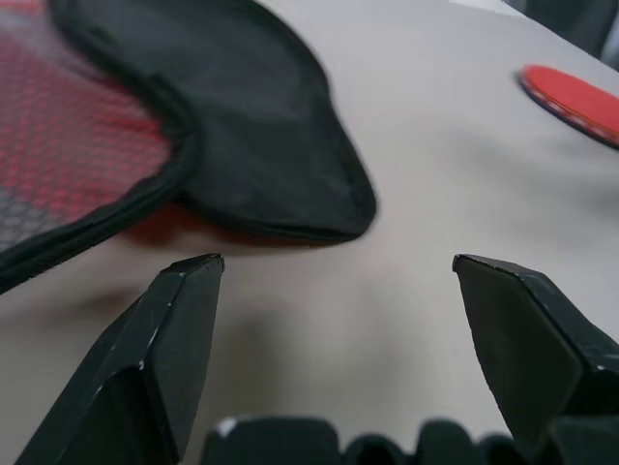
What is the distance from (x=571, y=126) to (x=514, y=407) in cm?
41.0

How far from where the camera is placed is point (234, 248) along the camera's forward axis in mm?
154

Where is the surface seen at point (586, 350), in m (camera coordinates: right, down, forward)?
(0.045, 0.019, 0.061)

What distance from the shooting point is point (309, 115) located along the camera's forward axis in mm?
230

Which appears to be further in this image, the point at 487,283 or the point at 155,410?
the point at 487,283

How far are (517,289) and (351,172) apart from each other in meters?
0.141

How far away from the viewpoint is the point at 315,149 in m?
0.211

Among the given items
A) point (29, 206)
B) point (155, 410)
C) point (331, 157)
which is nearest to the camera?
point (155, 410)

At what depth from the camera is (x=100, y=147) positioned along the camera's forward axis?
0.453 ft

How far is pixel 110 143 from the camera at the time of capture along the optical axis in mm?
141

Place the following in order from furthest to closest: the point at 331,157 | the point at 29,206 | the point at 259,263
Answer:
the point at 331,157 → the point at 259,263 → the point at 29,206

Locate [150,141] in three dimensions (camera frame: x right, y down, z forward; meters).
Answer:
(-0.061, -0.036, 0.145)

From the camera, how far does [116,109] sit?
152 millimetres

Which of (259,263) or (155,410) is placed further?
(259,263)

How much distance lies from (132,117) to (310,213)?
84 millimetres

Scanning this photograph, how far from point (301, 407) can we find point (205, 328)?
0.052 metres

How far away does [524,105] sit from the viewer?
385 mm

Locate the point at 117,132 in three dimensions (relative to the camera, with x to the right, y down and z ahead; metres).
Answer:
(-0.074, -0.040, 0.145)

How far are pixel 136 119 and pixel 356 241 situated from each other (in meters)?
0.108

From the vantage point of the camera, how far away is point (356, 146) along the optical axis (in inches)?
9.35

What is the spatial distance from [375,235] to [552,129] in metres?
0.286

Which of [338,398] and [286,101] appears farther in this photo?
[286,101]

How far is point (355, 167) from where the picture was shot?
211 millimetres
